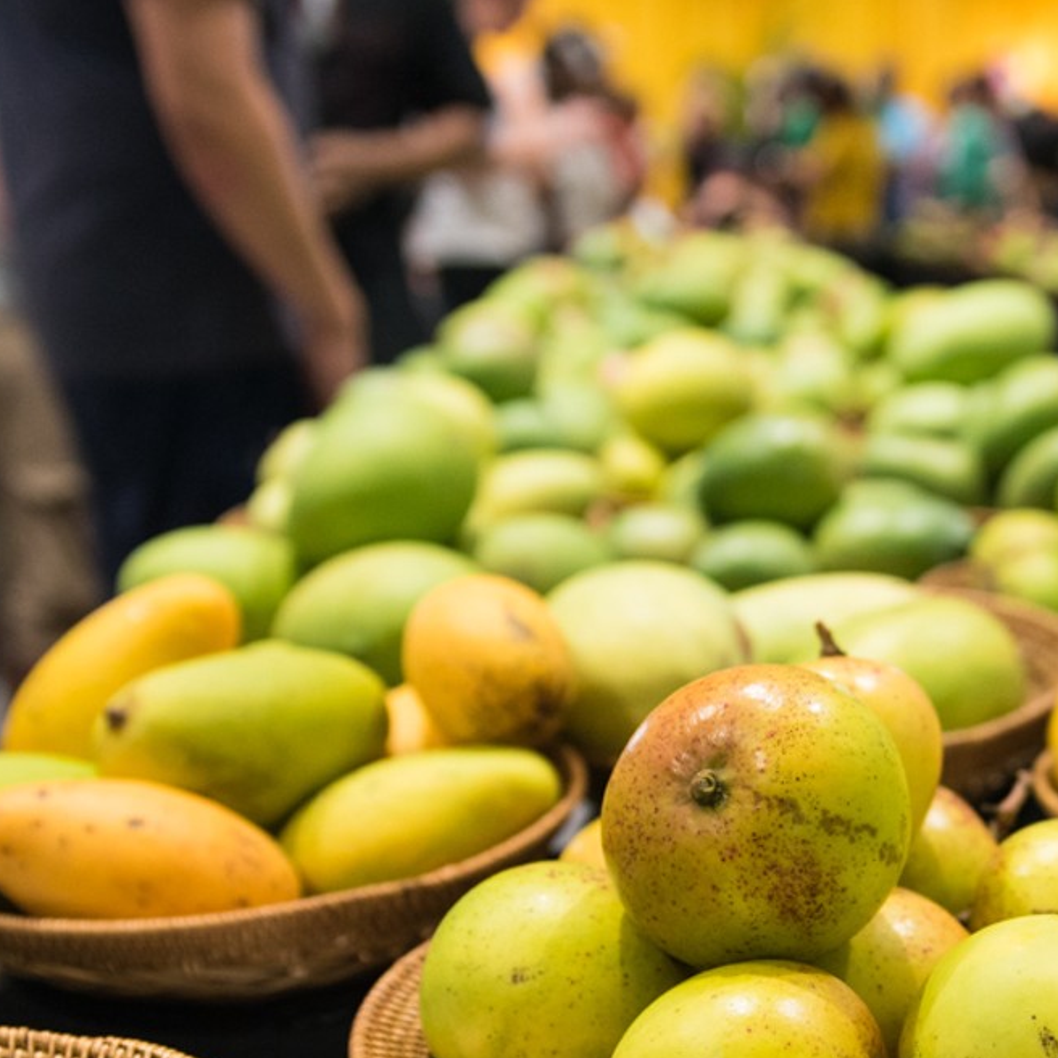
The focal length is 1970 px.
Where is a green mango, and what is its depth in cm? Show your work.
Pixel: (245, 726)
Edge pixels: (95, 739), (386, 716)
Span in the image = √((386 − 95)² + (739 − 716)²) = 292 px
Actual span ≈ 12.1 cm
Distance = focal length × actual span ÷ span in the image = 1970 × 12.1 ÷ 292 = 81.6 cm
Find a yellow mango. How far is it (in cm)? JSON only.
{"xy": [121, 852], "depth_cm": 76.0}
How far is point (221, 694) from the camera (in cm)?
80.9
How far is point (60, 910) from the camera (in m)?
0.776
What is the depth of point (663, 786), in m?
0.599
